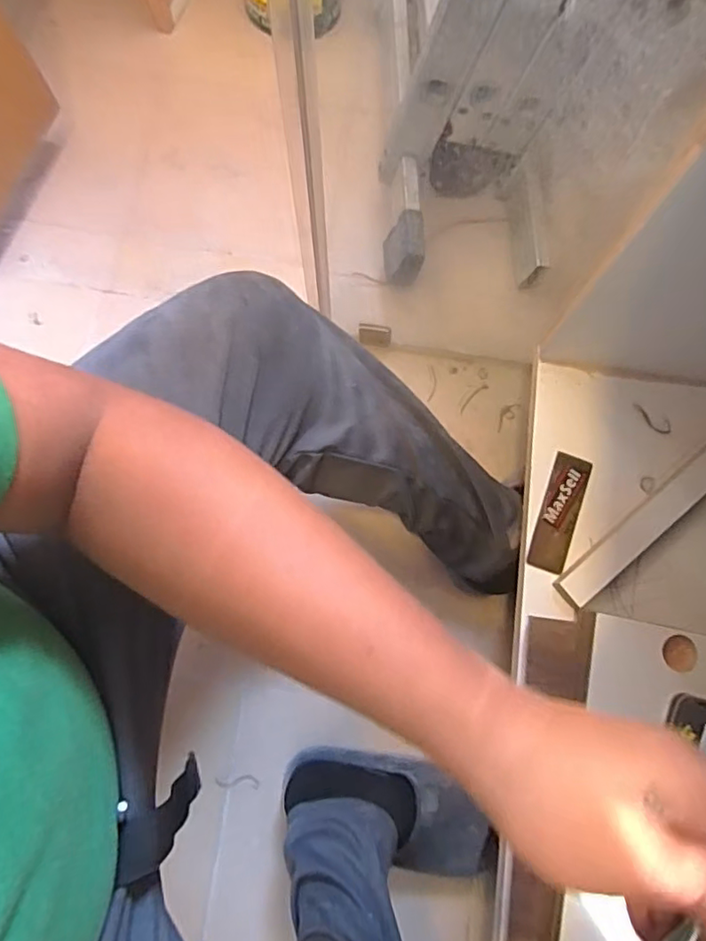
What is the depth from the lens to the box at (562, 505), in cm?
64.2
